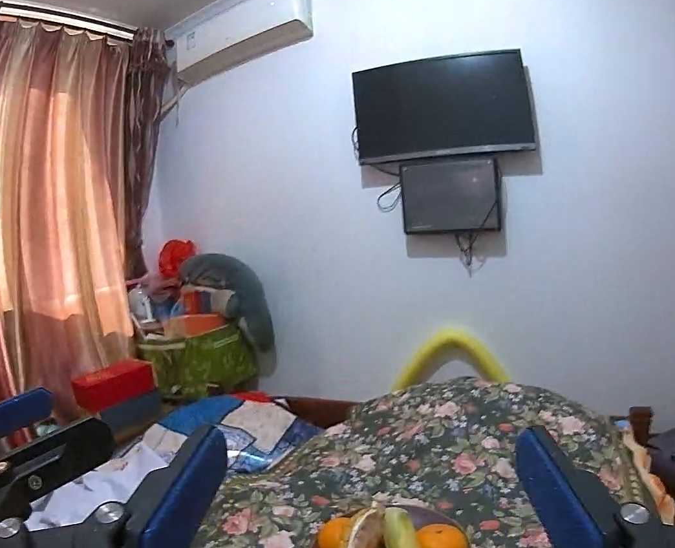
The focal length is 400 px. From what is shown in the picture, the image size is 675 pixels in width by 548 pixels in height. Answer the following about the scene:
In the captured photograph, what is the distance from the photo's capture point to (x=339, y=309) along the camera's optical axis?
183.5 centimetres

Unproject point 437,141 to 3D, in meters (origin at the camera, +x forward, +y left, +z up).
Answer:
(1.492, -0.382, 0.531)

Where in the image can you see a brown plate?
(441, 517)

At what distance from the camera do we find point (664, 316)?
3.974 feet

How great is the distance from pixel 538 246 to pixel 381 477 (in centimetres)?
119.4

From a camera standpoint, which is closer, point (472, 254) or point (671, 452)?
point (671, 452)

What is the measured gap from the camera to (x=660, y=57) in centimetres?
108.3

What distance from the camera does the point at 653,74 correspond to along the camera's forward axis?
1.115 metres

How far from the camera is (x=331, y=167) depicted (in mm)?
1783

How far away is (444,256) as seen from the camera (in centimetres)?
160.5

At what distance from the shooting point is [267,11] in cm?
169.9

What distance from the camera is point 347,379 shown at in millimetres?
1855

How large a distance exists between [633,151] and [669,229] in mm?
341

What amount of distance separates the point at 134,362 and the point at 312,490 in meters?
0.993

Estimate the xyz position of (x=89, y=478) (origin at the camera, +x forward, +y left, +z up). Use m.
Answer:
(0.733, 0.612, -0.461)

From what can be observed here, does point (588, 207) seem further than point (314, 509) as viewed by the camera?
Yes

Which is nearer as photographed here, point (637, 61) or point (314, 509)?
point (314, 509)

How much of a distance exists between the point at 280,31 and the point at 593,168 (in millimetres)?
1559
